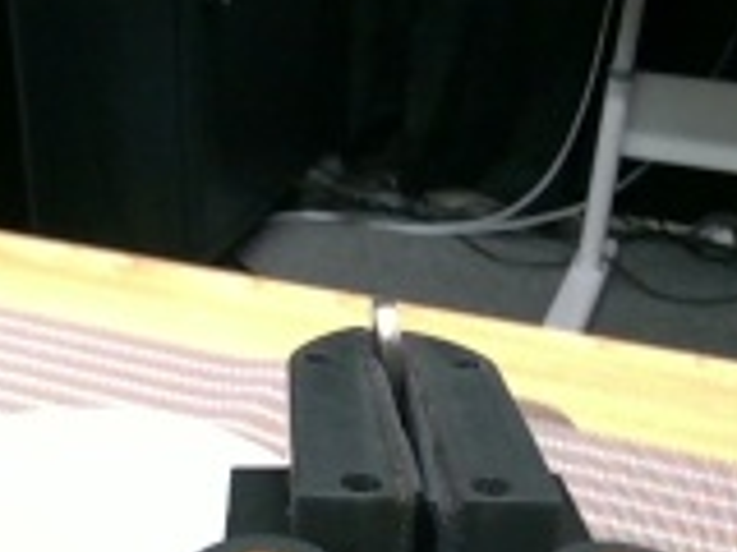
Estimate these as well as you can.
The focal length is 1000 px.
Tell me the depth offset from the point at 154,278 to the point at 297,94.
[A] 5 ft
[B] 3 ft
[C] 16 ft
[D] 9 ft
[A]
